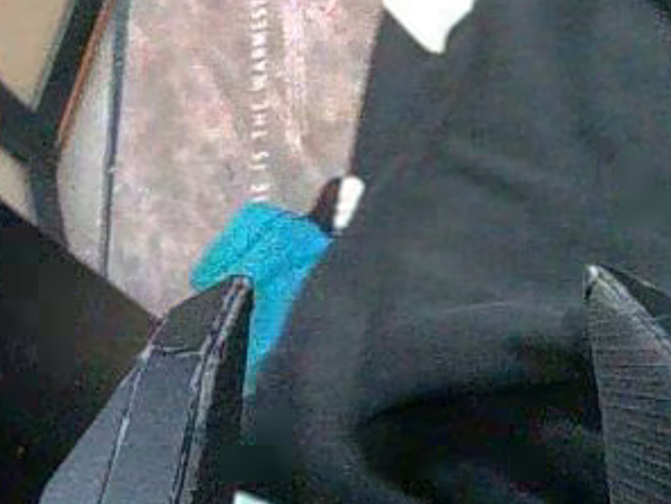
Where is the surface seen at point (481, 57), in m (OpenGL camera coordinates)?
(0.027, 0.037, -0.174)

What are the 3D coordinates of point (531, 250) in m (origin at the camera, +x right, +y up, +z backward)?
(0.031, 0.000, -0.147)

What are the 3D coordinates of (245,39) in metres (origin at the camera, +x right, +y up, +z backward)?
(-0.090, 0.212, -0.912)

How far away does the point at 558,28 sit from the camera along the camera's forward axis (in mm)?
171

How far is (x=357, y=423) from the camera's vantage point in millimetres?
144

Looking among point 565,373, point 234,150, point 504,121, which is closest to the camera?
point 565,373

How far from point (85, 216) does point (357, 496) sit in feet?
2.626

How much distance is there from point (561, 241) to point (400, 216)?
0.093 ft

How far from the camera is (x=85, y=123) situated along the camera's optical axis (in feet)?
3.077

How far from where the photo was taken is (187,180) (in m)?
0.879

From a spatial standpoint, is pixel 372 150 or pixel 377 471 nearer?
pixel 377 471

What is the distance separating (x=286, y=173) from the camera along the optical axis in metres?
0.853

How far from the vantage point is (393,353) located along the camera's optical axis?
14.1 centimetres

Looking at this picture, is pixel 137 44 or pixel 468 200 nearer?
pixel 468 200

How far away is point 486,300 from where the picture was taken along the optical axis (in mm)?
142

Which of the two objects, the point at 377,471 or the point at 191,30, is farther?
the point at 191,30

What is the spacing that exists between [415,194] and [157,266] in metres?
0.722

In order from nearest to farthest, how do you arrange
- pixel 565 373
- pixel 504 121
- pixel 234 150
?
1. pixel 565 373
2. pixel 504 121
3. pixel 234 150

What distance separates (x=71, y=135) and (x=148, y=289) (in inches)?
7.86

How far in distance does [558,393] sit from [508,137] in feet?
0.149

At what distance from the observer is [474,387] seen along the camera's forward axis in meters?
0.138

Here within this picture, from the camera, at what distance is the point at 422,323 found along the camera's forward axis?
5.55 inches
